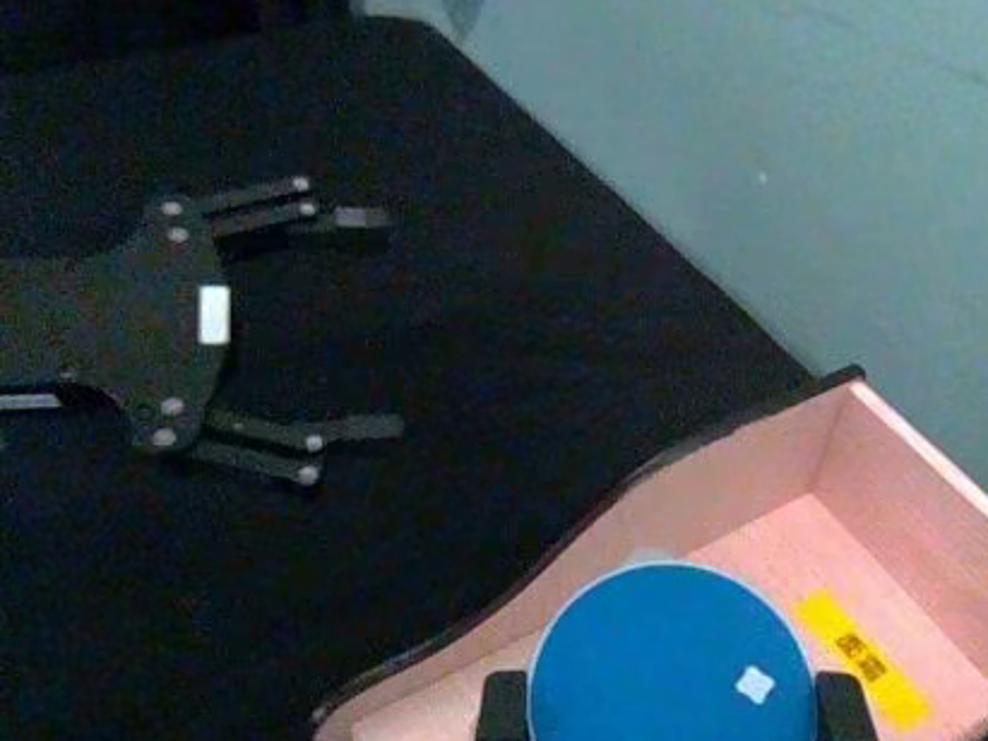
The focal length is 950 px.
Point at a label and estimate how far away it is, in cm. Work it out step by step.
Position in the image: (893, 694)
Edge pixels: (805, 598), (921, 723)
Apparent span = sqrt((921 - 805)^2 + (723 - 598)^2) = 171 px
Physical span ≈ 5.0 cm
Distance = focal length * physical span / apparent span = 950 * 5.0 / 171 = 27.8 cm
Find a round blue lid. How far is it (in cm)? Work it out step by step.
Position in the image: (669, 684)
Edge pixels: (530, 708), (813, 708)
Apparent span = 813 - 530 = 283 px
Physical span ≈ 4.6 cm
Distance = focal length * physical span / apparent span = 950 * 4.6 / 283 = 15.4 cm
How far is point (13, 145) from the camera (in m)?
0.590
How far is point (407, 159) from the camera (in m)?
0.610
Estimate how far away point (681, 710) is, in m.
0.153
